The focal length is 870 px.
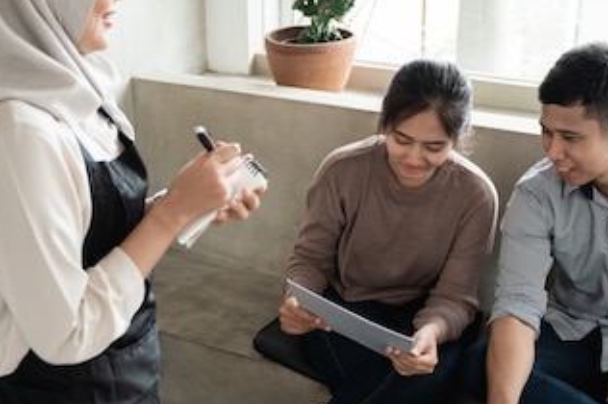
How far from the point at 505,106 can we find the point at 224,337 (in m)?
1.17

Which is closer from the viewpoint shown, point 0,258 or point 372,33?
point 0,258

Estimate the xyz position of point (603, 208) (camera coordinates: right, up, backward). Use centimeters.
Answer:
(69, -2, -201)

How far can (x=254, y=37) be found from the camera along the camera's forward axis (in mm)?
3169

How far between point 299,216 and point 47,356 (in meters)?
1.60

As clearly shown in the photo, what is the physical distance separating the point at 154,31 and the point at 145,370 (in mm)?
1769

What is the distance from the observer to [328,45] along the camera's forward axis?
2.73m

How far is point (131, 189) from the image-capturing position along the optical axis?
1336 millimetres

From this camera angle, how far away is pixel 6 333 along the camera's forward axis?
122 cm

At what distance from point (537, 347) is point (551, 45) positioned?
1.10 m

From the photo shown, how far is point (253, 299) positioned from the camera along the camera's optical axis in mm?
2715

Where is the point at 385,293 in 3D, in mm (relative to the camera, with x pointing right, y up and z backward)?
(213, -239, -2278)

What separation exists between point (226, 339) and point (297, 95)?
78cm

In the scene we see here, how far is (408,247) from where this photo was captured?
7.27 feet

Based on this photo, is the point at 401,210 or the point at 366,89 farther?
the point at 366,89

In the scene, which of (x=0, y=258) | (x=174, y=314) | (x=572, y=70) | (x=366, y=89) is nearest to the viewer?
(x=0, y=258)

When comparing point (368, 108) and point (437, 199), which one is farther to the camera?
point (368, 108)

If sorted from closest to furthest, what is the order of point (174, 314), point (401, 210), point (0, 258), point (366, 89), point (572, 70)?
1. point (0, 258)
2. point (572, 70)
3. point (401, 210)
4. point (174, 314)
5. point (366, 89)

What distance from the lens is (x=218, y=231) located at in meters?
2.92

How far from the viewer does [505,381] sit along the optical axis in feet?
6.11

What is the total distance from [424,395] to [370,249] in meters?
0.40

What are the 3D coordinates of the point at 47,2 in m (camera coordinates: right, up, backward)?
(-0.36, 0.28, -1.22)

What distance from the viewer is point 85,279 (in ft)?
3.88
